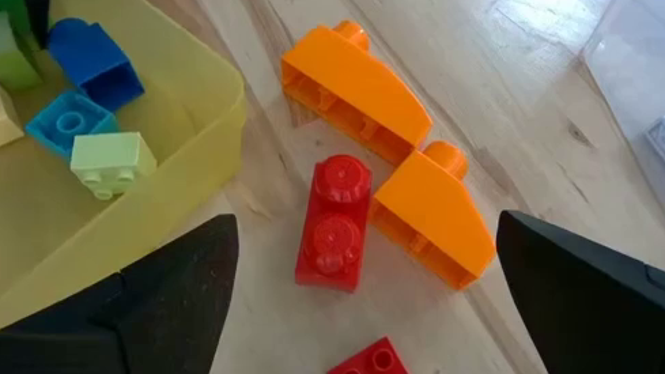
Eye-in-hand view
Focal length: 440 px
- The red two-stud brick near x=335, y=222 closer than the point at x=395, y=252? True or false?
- True.
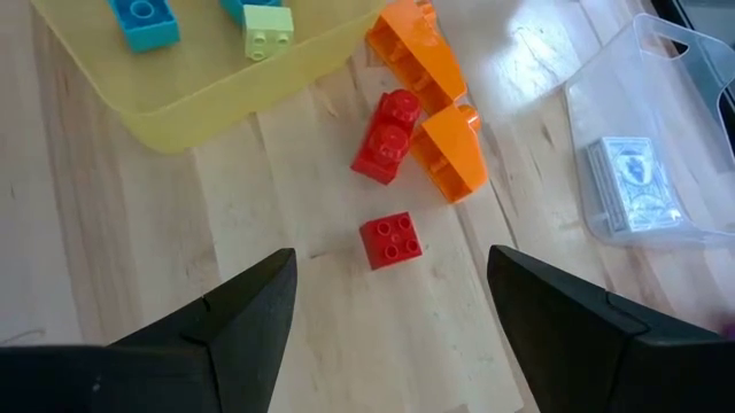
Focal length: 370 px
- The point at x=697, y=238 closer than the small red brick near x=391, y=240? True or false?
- False.
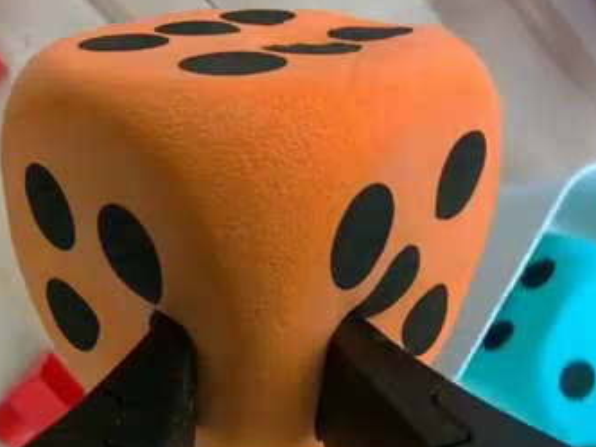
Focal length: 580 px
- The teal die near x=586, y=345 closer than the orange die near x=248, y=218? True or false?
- False.
